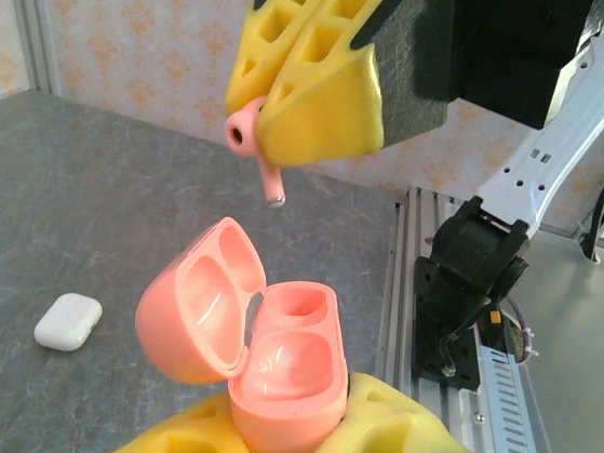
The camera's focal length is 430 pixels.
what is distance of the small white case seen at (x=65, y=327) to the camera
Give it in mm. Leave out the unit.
381
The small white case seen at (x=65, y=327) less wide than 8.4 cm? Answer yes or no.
Yes
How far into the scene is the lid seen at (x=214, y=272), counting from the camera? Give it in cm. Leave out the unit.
9.0
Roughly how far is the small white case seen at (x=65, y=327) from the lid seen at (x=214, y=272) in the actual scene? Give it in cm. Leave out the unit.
34.8
